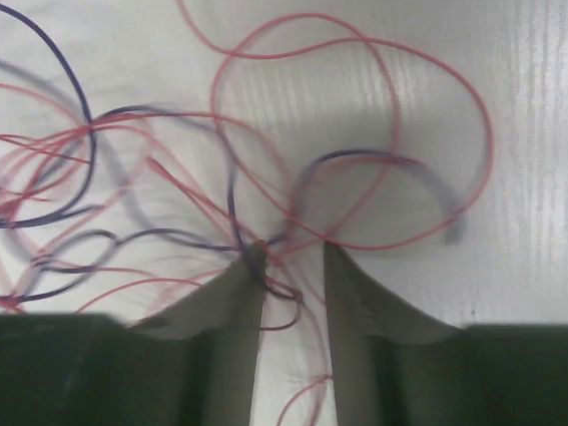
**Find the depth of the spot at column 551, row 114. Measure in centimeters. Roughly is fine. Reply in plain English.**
The distance from the camera to the spot at column 551, row 114 comes out to 11 centimeters.

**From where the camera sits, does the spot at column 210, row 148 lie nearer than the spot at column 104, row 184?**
Yes.

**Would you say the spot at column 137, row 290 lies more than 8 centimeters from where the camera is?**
Yes.

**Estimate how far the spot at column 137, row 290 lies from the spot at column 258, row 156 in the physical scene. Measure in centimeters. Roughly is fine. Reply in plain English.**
The real-world distance between the spot at column 258, row 156 and the spot at column 137, row 290 is approximately 10 centimeters.

